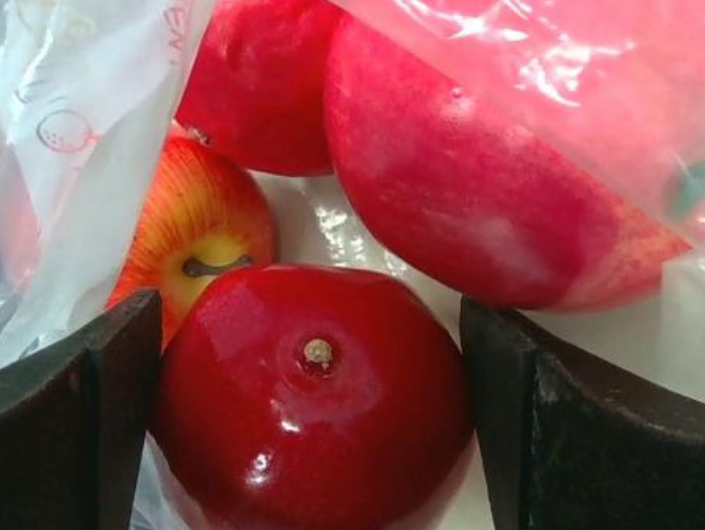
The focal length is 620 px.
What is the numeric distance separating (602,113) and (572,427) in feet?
0.160

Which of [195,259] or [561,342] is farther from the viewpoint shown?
[195,259]

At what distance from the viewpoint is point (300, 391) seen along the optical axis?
11.2 centimetres

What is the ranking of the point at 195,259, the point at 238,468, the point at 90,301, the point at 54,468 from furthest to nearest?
the point at 195,259 > the point at 90,301 > the point at 238,468 > the point at 54,468

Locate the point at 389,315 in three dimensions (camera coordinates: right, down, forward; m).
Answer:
(0.007, 0.010, 0.124)

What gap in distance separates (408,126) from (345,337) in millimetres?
41

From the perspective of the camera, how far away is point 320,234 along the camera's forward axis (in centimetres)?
20.3

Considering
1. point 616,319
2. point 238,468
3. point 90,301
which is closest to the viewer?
point 238,468

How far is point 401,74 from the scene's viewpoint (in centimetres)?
10.5

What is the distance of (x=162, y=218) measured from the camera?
0.536 feet

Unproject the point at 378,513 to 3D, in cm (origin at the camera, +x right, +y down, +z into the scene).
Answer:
(0.4, 4.4, 11.2)

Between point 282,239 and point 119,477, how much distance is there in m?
0.112

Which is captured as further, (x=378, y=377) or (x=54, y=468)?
(x=378, y=377)

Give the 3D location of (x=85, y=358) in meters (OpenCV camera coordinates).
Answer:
(-0.044, 0.015, 0.099)

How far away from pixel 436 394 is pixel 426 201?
3.8 cm

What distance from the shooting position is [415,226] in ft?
0.373

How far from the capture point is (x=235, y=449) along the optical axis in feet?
0.362

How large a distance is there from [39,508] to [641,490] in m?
0.074

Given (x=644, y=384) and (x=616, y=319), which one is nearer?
(x=644, y=384)

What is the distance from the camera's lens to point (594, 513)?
0.265 ft

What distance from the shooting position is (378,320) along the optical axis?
12.2 cm

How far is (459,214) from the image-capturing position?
0.353ft

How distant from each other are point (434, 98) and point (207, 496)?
81 millimetres
